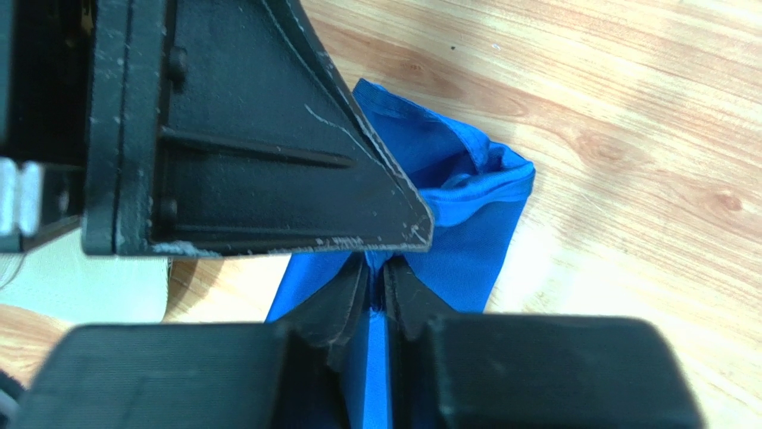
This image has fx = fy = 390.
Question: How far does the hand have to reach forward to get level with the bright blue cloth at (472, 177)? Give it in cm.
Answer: 2.7

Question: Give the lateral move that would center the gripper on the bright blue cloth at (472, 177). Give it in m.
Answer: 0.039 right

